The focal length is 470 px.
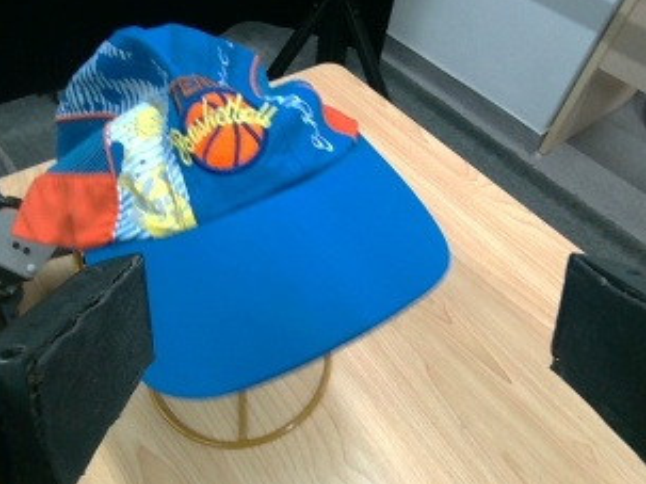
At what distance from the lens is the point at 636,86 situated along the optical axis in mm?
1265

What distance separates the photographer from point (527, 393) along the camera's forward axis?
403 millimetres

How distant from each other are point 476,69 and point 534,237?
1.238 meters

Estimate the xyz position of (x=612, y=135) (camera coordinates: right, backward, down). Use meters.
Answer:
(1.032, -1.665, -0.380)

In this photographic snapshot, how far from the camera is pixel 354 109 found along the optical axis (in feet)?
2.085

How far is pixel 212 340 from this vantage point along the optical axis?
15.8 centimetres

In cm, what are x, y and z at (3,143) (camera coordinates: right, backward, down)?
(-97.3, -137.7, -29.8)

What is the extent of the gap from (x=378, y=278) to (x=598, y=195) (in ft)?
5.098

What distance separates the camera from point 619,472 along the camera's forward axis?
14.52 inches

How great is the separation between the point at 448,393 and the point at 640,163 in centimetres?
158.0

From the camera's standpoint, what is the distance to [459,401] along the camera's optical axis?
0.393m

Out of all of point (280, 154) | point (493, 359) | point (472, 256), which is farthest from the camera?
point (472, 256)

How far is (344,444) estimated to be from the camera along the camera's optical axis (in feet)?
1.194

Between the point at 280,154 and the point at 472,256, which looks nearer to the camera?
the point at 280,154

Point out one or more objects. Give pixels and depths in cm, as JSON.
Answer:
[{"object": "basketball emblem", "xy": [229, 131], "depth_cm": 18.1}, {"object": "brim", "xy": [288, 295], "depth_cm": 16.1}]

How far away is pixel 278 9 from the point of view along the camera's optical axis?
1.699 metres

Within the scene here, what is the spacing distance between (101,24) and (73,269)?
3.964 feet

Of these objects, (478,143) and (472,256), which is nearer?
(472,256)
